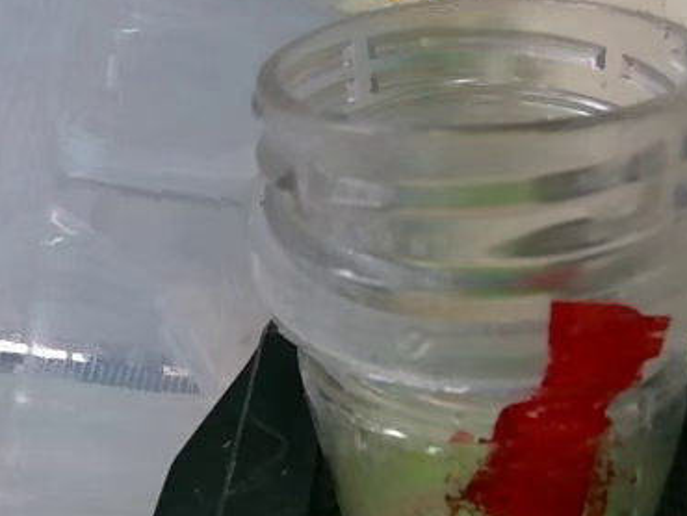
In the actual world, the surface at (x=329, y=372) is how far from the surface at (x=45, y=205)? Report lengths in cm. about 39.1 centimeters
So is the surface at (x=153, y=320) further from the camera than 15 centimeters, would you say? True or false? true
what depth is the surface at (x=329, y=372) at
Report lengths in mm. about 61 millimeters
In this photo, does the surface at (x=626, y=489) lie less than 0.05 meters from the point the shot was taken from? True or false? false
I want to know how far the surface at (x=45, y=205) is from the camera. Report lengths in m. about 0.415 meters
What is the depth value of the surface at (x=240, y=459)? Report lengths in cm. about 6.5 centimeters
